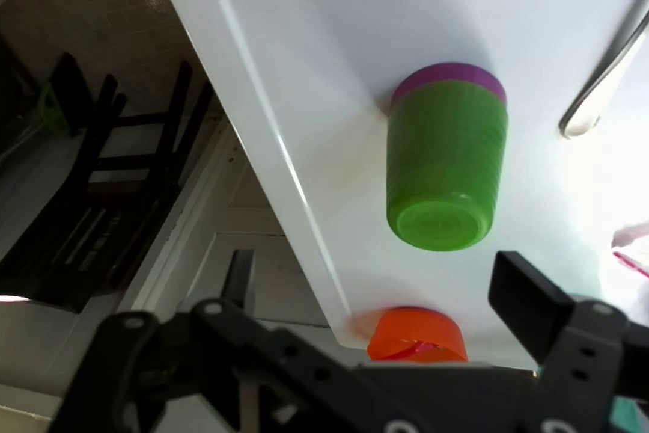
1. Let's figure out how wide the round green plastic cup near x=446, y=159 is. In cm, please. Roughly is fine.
6 cm
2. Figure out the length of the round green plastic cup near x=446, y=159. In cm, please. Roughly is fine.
12 cm
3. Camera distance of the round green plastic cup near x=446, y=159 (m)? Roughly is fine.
0.23 m
